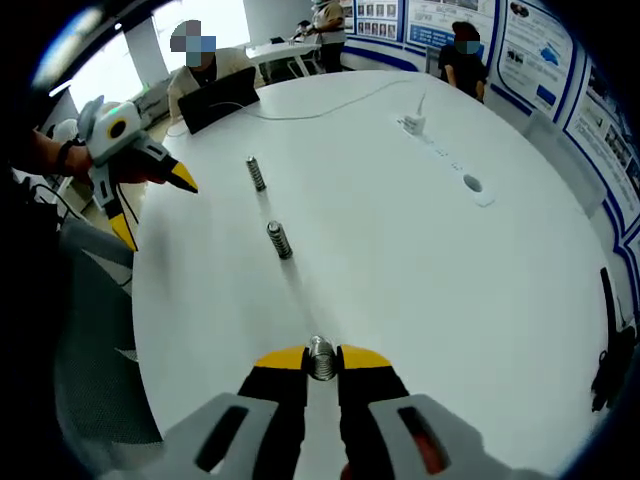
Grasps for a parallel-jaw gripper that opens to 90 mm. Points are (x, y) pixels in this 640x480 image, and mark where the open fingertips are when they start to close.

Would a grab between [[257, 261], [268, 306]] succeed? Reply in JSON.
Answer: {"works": false, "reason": "misses"}

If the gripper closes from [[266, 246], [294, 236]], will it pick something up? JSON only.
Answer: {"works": true}

